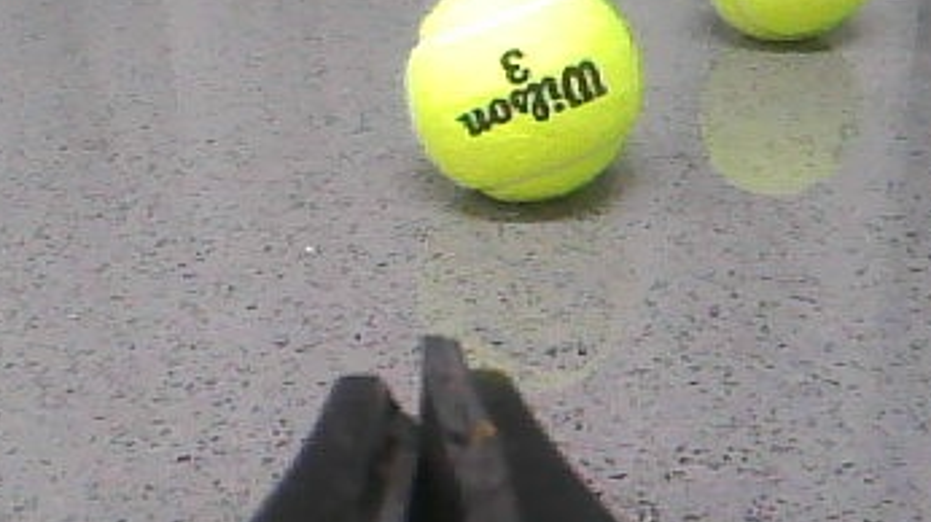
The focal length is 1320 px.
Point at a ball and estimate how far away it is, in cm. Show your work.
Pixel: (523, 71)
Opposite edges: (417, 42), (632, 128)
Apparent size = √((632 − 417)² + (128 − 42)²) = 232 px
Physical size ≈ 6.9 cm
Distance from the camera = focal length × physical size ÷ apparent size = 1320 × 6.9 ÷ 232 = 39.3 cm
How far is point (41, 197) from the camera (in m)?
0.434
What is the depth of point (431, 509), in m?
0.113
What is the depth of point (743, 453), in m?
0.279
